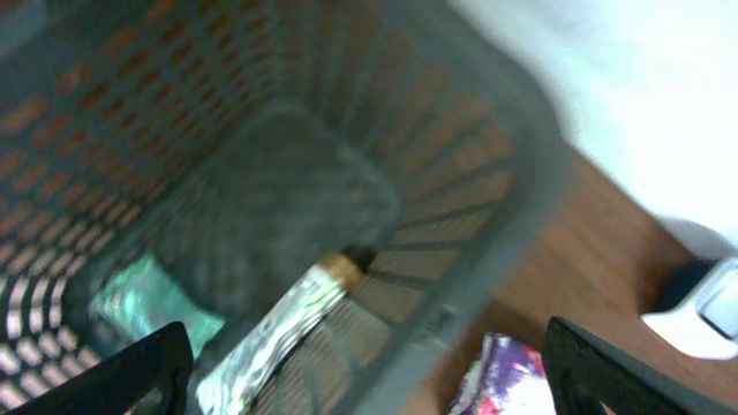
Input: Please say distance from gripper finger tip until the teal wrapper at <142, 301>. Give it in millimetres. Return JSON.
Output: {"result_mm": 400}
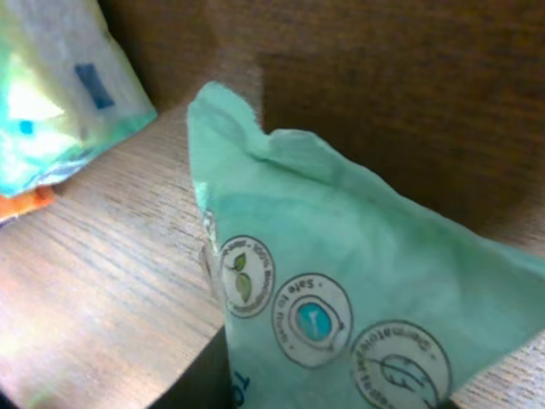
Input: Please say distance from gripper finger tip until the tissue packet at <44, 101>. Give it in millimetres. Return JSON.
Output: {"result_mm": 89}
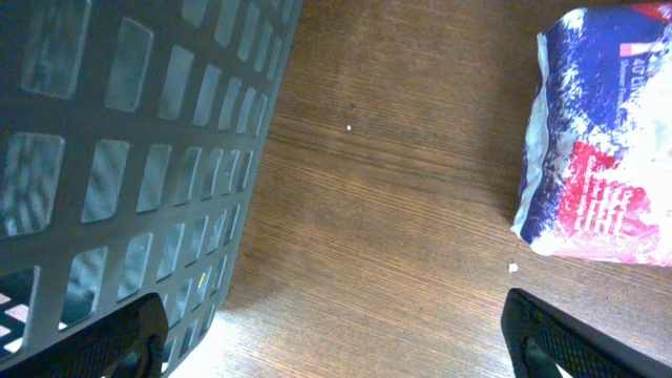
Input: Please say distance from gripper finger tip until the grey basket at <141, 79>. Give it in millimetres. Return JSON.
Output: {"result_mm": 96}
